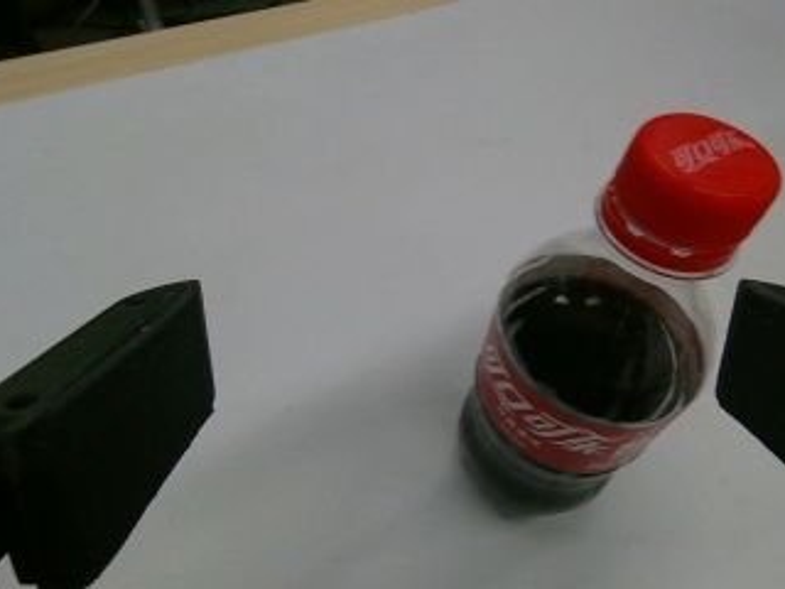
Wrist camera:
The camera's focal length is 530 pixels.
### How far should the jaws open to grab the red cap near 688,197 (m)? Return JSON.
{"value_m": 0.035}

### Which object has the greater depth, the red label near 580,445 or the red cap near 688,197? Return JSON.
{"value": "red label"}

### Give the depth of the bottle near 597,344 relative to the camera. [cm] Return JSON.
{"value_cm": 14.7}

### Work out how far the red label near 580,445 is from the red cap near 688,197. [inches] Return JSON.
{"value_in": 2.9}

